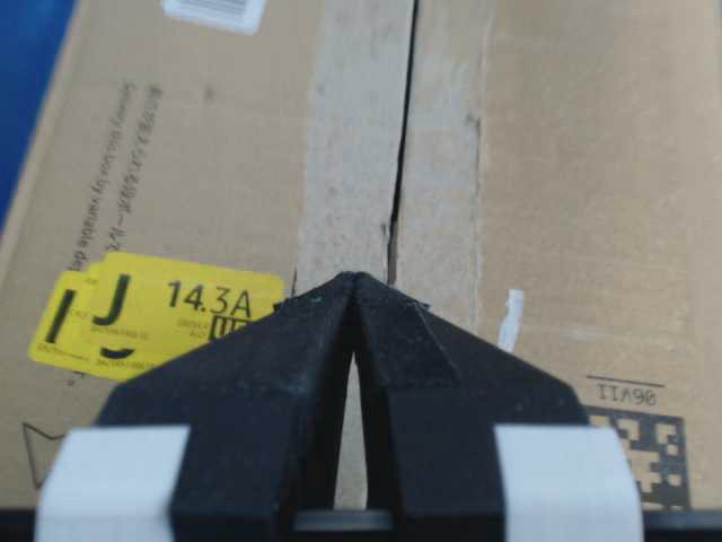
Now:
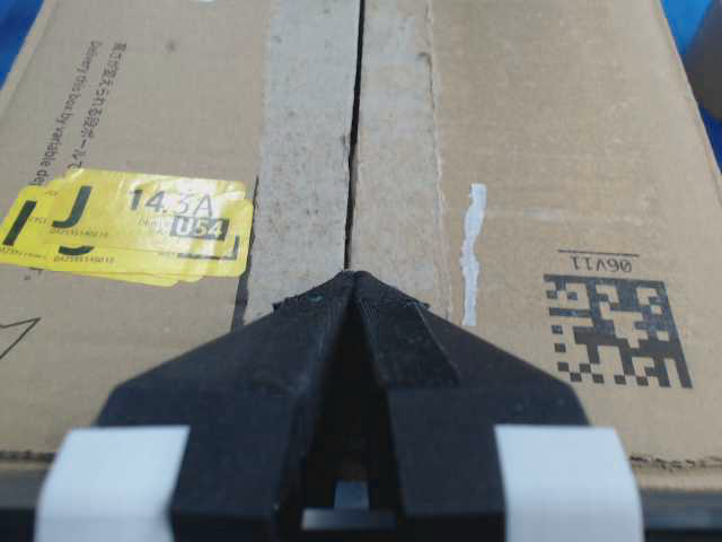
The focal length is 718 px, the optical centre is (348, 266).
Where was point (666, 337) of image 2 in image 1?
[677, 481]
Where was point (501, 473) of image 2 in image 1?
on the gripper
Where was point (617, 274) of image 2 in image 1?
[641, 408]
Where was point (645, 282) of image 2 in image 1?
[666, 418]
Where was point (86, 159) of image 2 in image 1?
[123, 240]
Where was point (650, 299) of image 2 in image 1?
[668, 438]
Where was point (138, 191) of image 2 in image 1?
[176, 283]
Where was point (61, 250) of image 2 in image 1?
[102, 351]
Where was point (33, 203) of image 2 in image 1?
[72, 293]
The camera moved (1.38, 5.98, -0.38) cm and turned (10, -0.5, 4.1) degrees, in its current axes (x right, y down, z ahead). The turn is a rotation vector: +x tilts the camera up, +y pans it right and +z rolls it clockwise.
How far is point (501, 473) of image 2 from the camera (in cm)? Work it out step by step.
Same point in image 1: it moves with the camera, so can't triangulate
Estimated depth ~ 6.6 cm
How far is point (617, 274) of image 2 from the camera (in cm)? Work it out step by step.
Same point in image 1: (641, 408)
Lens distortion: small
Corrected for the turn = (641, 408) rotated by (-10, 0.5, -4.1) degrees = (678, 522)
Parallax in y = 522 - 274 = 248 px
Pixels from centre = 522 - 266 = 256 px
Depth = (focal length * move down - pixels from centre * move ahead) / parallax = (718 * 5.98 - 256 * (-0.38)) / 248 = (4293.64 - (-97.28)) / 248 = 4390.92 / 248 = 17.7 cm
